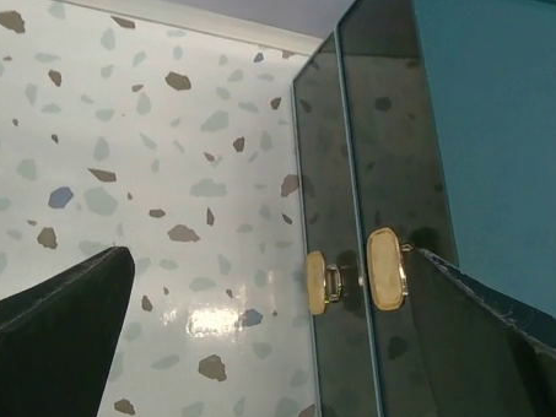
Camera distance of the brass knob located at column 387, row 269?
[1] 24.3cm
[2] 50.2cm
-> 1
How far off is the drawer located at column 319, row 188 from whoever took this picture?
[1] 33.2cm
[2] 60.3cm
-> 1
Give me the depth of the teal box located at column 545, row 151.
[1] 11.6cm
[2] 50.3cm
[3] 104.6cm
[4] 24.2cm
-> 4
